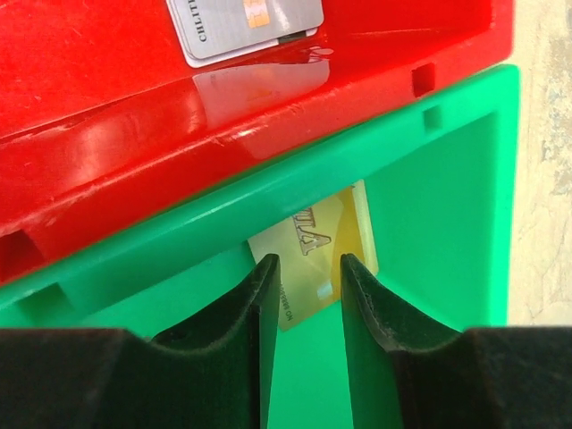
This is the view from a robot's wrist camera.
Q: What depth does the camera see the silver-grey card at (245,22) at? A rough figure will do.
A: 134 millimeters.
Q: dist the silver-grey card at (245,22) to the gold card at (312,241)? A rough figure will do.
A: Estimated: 92 millimeters.
Q: Depth estimate for the gold card at (312,241), please. A rough figure will do.
A: The camera is 176 millimeters from the gold card at (312,241).
